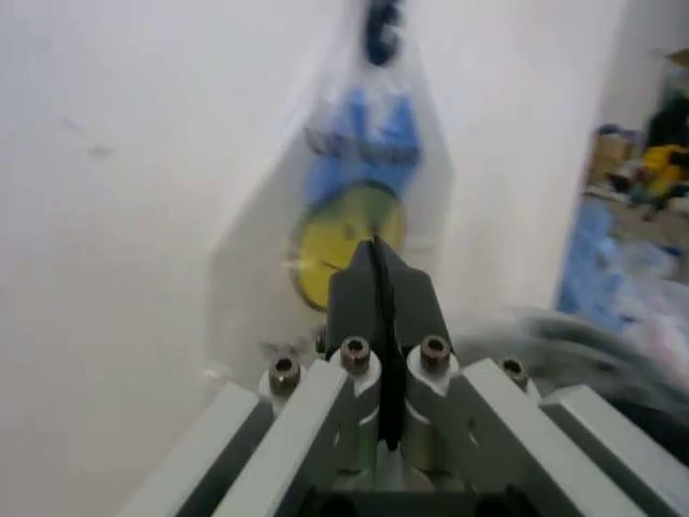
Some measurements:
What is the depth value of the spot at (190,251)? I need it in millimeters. The spot at (190,251) sits about 309 millimeters away.
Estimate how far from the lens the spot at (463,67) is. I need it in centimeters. The depth is 42.1 centimeters.
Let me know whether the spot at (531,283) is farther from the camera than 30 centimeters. yes
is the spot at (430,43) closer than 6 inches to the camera no
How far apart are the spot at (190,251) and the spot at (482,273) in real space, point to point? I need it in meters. That's roughly 0.425 meters.
